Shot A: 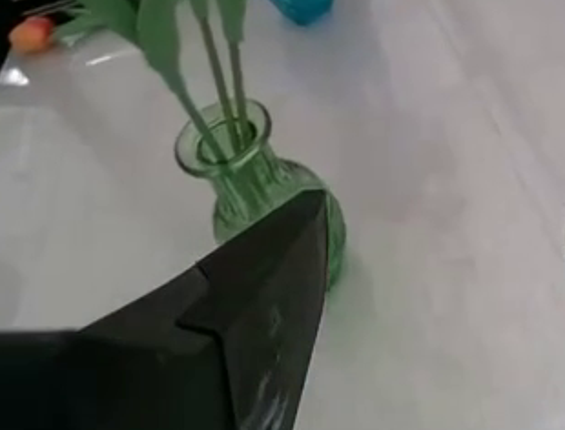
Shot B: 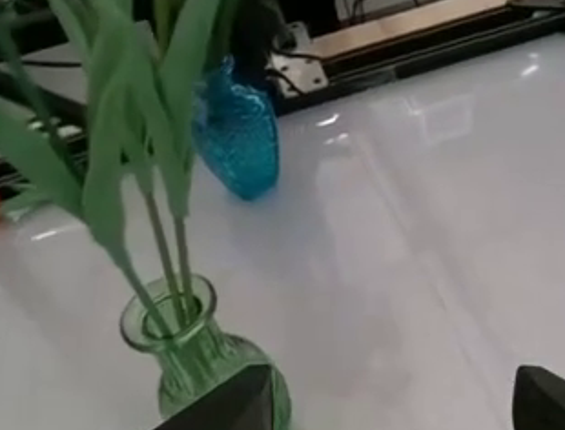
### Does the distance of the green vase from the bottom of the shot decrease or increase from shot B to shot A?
increase

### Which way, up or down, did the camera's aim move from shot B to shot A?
down

